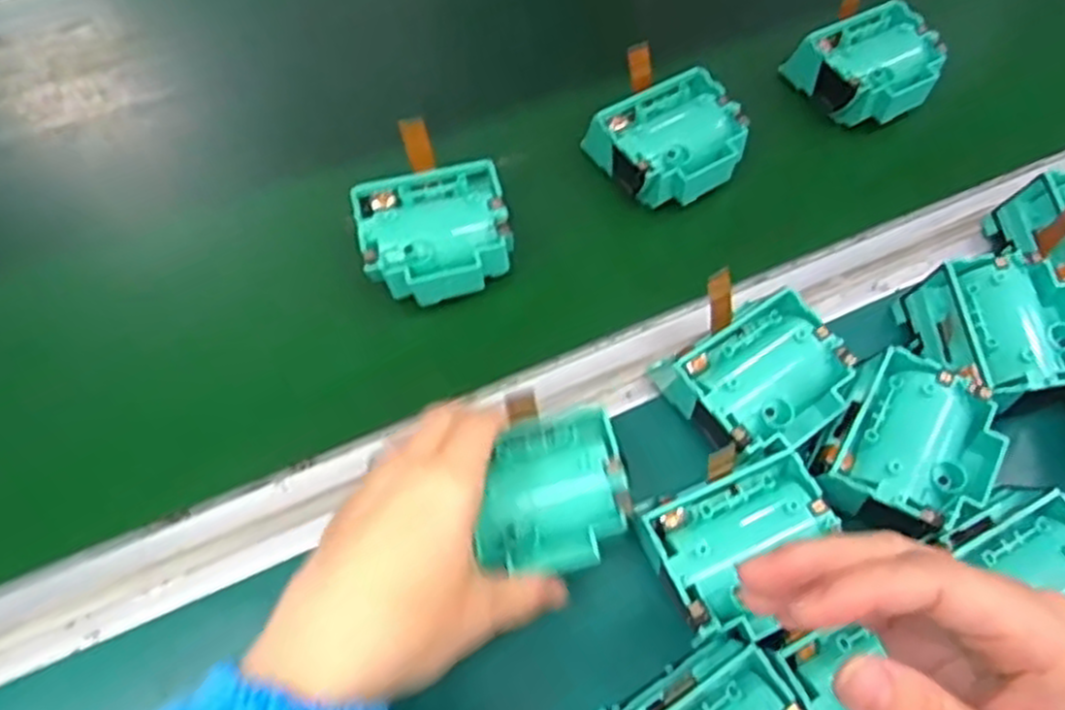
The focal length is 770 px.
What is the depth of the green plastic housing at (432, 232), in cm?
39.9
